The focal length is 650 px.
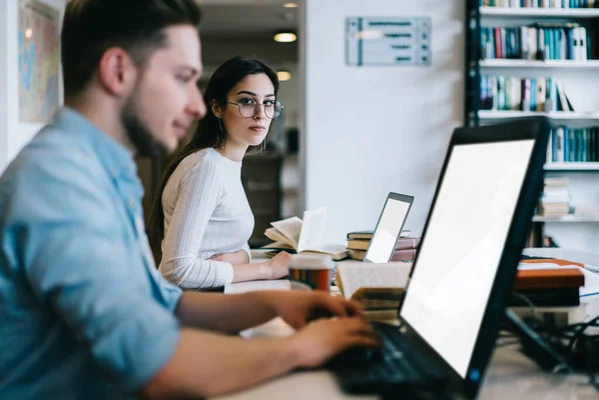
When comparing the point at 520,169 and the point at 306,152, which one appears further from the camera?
the point at 306,152

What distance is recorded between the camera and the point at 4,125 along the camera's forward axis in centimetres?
410

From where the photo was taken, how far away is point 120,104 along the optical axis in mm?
966

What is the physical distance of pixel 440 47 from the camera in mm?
4824

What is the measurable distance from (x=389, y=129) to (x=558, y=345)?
3.82 metres

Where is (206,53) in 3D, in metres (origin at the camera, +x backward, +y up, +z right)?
(-9.73, 2.18, -1.39)

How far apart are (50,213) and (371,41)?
4216mm

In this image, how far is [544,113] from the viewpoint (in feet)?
15.2

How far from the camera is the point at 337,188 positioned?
482 cm

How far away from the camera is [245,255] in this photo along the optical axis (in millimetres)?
2156

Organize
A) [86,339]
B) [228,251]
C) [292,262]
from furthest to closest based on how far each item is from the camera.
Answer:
[228,251]
[292,262]
[86,339]

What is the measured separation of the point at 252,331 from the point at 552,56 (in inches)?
161

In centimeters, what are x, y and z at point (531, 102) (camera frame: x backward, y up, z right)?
(-462, 69, 164)

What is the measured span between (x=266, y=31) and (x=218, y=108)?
652cm

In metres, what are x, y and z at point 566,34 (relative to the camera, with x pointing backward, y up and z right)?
(-4.65, 1.18, 1.90)

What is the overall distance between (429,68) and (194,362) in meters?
4.31

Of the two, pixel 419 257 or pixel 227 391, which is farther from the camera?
pixel 419 257

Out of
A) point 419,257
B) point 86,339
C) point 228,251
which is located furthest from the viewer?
point 228,251

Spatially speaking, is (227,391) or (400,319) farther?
(400,319)

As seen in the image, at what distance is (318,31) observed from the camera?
15.5ft

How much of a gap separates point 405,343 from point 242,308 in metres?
0.31

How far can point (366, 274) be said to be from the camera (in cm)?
155

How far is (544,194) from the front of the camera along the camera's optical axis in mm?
4547
